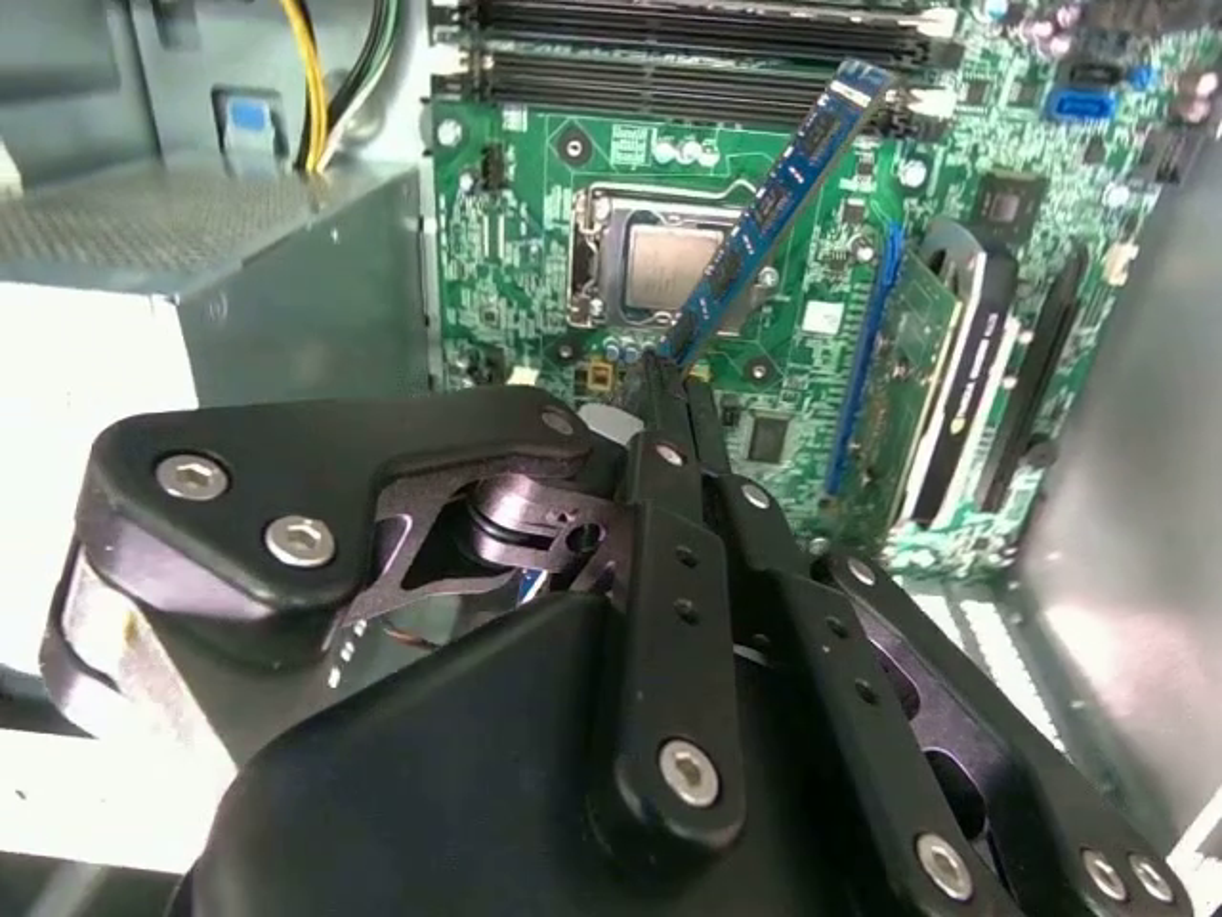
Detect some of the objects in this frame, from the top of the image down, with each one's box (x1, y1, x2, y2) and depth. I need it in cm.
1. yellow cable: [281, 0, 328, 172]; 22.2 cm
2. black RAM slot: [464, 0, 953, 73]; 23.0 cm
3. green motherboard: [430, 8, 1220, 577]; 26.8 cm
4. black RAM slot: [433, 53, 922, 138]; 24.2 cm
5. black RAM slot: [978, 246, 1088, 512]; 25.7 cm

